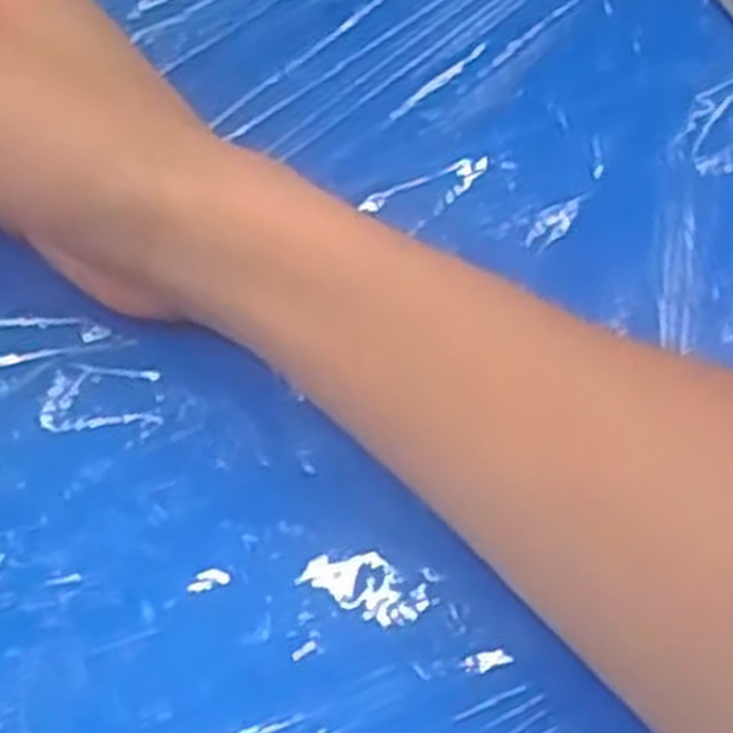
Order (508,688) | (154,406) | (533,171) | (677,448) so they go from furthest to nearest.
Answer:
(533,171)
(154,406)
(508,688)
(677,448)

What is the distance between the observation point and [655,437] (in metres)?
0.234

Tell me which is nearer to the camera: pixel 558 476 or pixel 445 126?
pixel 558 476

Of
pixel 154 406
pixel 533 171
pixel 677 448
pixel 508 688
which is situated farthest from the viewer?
pixel 533 171

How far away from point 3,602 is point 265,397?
0.080 m

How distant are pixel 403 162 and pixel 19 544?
15.3 cm

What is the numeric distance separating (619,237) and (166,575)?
153mm

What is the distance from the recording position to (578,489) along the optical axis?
24.2 cm

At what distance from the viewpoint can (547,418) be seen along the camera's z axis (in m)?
0.244

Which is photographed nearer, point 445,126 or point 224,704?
point 224,704

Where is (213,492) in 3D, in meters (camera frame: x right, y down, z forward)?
(-0.038, 0.031, 0.302)

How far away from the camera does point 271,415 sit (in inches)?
12.18

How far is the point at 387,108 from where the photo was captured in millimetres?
365

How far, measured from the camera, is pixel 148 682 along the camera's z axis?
0.927ft

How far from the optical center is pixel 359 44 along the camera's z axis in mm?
377

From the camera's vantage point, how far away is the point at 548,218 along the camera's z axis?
0.339 meters

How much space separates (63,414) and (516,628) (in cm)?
12.5

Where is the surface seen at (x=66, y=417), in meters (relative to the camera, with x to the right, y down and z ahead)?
(-0.076, 0.013, 0.308)

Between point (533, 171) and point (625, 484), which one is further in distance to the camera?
point (533, 171)

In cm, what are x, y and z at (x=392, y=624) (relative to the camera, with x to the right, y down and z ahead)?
(0.6, 6.1, 28.5)

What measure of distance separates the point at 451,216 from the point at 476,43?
0.067 metres

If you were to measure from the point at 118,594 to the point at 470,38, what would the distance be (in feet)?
0.654

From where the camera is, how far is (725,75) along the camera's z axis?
1.182 ft
